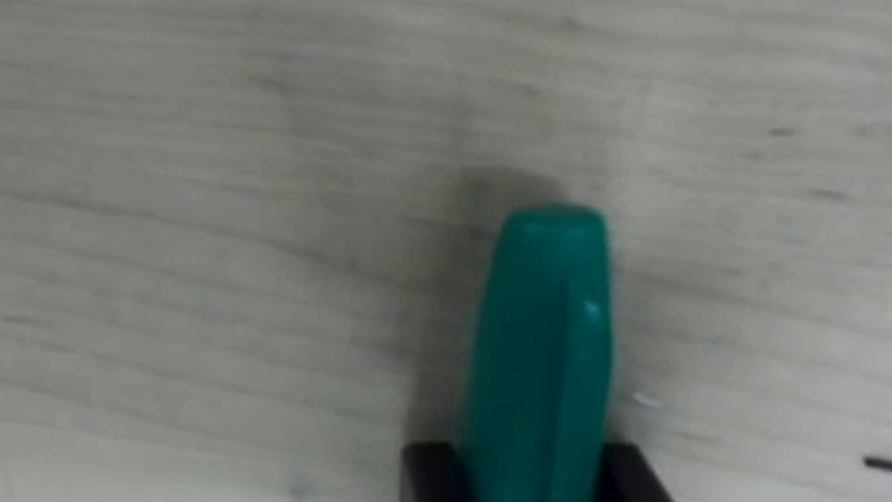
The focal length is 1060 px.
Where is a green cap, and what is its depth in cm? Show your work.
Pixel: (544, 363)
Opposite edges: (470, 373), (609, 391)
Span in pixels = √((609 - 470)² + (391 - 373)²) = 140 px
True span ≈ 2.0 cm
Distance = focal length × true span / span in pixels = 1060 × 2.0 / 140 = 15.1 cm
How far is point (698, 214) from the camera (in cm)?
15.6
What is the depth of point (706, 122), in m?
0.15
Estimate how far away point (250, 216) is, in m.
0.16
